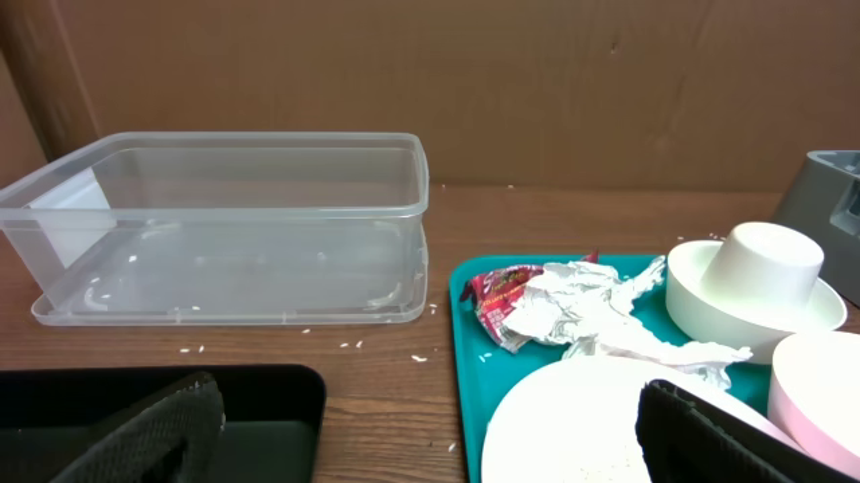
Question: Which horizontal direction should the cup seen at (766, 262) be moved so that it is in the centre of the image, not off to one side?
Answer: left

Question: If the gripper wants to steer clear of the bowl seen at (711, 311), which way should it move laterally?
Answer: left

